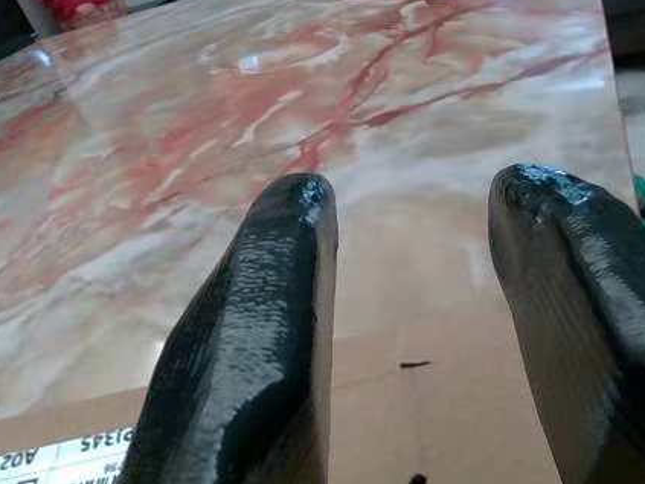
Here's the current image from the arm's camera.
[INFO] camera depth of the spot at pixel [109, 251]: 0.31 meters
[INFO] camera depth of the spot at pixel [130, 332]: 0.24 meters
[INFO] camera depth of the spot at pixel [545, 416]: 0.08 meters
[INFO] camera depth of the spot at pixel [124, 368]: 0.23 meters
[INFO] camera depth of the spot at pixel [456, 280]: 0.21 meters
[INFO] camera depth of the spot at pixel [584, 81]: 0.30 meters
